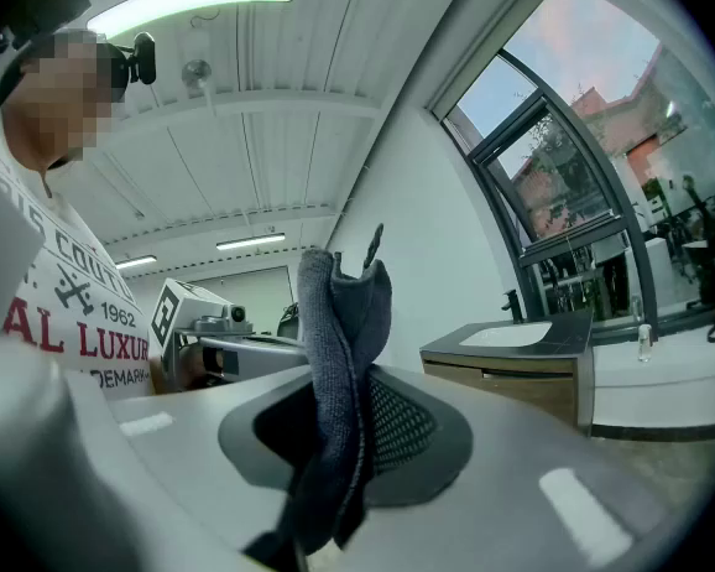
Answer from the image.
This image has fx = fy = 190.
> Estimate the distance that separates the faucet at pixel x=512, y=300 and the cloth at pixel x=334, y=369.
1.239 metres
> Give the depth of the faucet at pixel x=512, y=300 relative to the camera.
0.922 metres
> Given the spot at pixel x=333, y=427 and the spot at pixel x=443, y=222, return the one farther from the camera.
The spot at pixel x=443, y=222
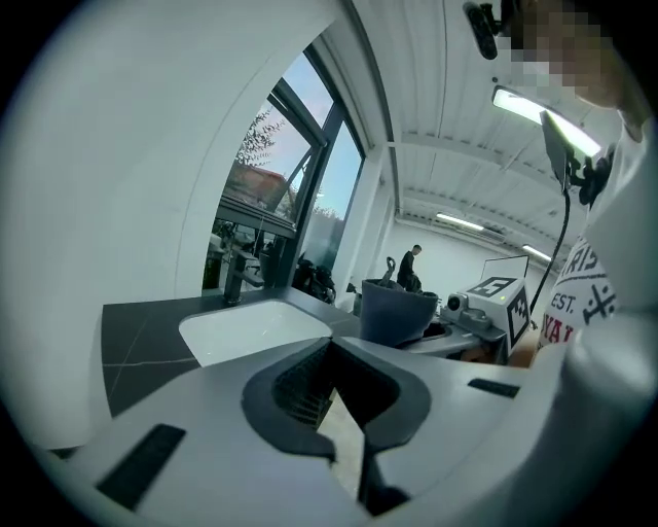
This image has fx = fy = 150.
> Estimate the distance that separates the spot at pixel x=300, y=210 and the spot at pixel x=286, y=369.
1.197 metres
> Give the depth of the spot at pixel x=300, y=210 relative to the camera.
1.158 metres
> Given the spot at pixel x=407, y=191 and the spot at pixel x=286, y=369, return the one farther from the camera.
The spot at pixel x=407, y=191
